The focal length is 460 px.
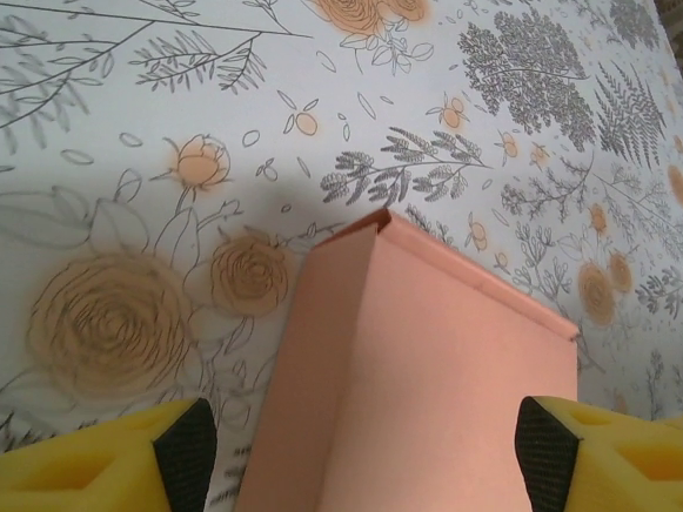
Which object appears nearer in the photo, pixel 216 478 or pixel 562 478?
pixel 562 478

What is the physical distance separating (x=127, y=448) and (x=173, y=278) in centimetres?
7.0

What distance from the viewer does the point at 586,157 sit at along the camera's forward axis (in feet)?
1.009

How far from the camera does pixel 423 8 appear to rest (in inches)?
9.44

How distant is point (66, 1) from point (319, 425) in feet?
0.465

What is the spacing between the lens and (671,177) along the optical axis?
0.396m

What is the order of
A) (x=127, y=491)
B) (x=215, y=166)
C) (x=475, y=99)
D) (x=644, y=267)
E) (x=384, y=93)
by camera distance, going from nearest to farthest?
(x=127, y=491) < (x=215, y=166) < (x=384, y=93) < (x=475, y=99) < (x=644, y=267)

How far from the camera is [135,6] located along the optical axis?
0.488ft

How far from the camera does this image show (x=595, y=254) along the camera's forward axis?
0.283m

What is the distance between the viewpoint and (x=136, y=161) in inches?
5.41

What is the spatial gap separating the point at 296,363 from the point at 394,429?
0.114 ft

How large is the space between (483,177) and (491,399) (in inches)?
5.16

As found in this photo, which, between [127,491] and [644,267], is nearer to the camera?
[127,491]

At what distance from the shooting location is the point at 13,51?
12.6 cm

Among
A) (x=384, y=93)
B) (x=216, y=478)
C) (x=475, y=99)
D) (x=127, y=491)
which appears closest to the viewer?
(x=127, y=491)

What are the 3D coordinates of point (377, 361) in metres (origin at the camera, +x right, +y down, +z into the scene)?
(0.009, 0.027, 0.117)

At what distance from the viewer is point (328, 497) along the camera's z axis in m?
0.102

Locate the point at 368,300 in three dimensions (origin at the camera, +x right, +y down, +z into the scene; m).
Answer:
(0.007, 0.012, 0.120)

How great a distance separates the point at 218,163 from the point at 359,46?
0.096m

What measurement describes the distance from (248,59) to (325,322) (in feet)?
0.339

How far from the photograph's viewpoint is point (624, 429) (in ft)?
0.235

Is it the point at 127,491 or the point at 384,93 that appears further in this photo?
the point at 384,93

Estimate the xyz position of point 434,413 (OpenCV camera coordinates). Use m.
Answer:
(0.025, 0.043, 0.124)
